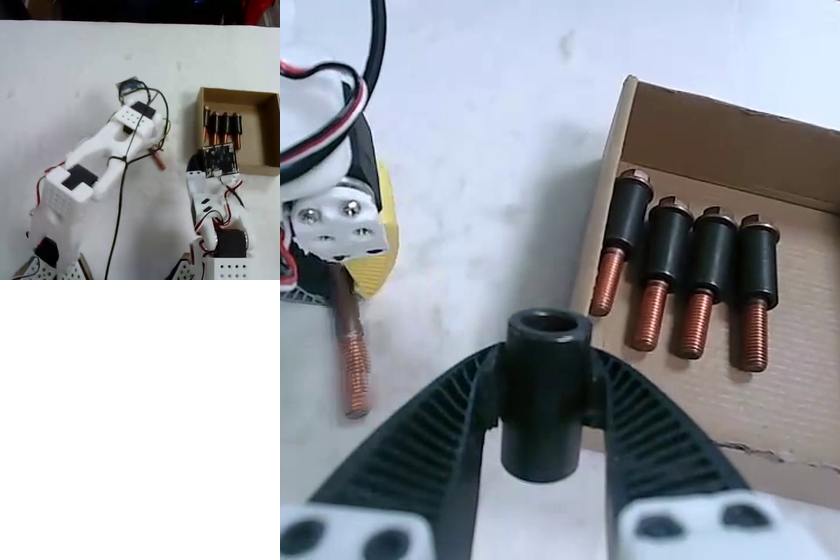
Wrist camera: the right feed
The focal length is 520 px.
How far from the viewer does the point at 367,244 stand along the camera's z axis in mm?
151

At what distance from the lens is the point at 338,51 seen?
0.291m

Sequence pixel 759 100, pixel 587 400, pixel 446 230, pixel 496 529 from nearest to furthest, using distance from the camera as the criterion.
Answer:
1. pixel 587 400
2. pixel 496 529
3. pixel 446 230
4. pixel 759 100

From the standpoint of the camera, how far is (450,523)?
82 mm

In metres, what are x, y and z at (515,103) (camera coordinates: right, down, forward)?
(-0.024, -0.096, 0.286)

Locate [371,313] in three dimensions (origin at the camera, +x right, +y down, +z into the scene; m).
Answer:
(-0.075, 0.013, 0.211)

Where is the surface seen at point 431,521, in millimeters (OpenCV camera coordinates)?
(-19, 36, 78)

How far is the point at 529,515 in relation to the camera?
0.594 feet

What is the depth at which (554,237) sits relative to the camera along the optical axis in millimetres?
242

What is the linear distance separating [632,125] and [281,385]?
0.183 meters

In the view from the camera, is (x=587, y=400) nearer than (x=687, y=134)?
Yes

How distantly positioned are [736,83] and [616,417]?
0.279m

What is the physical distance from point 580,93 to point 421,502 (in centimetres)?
26.0

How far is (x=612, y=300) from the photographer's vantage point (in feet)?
0.723

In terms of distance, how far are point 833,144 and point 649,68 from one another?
4.92 inches

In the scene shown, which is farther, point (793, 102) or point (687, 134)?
point (793, 102)

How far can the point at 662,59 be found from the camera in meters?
0.323

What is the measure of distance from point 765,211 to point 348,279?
19.8cm

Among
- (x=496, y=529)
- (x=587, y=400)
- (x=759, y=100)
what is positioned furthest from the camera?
(x=759, y=100)

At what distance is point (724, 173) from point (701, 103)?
1.70 inches

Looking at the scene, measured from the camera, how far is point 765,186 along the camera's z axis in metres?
0.263

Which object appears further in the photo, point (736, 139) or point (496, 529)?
point (736, 139)

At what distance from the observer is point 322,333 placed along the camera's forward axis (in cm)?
20.4
